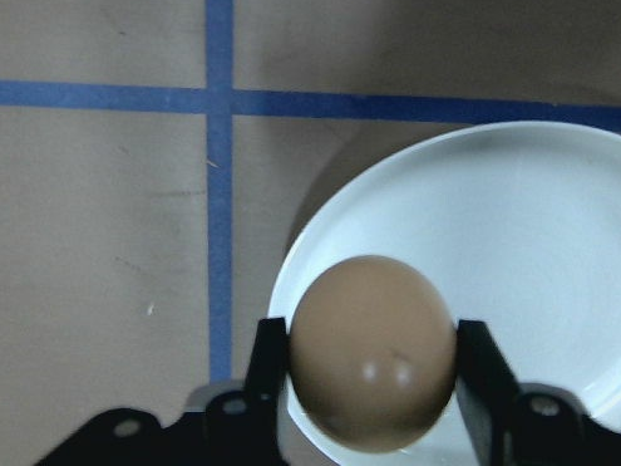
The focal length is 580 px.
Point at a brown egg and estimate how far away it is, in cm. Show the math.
Position in the image: (373, 351)
Endpoints: (290, 354), (456, 354)
Size in the image = 456 − 290 = 166 px
Real size ≈ 3.8 cm
Depth = focal length × real size / size in the image = 580 × 3.8 / 166 = 13.3 cm
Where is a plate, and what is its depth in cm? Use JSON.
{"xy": [562, 254], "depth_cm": 22.9}
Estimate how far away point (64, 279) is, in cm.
24.4
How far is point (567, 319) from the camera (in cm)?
24.1
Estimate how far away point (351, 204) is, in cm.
21.6
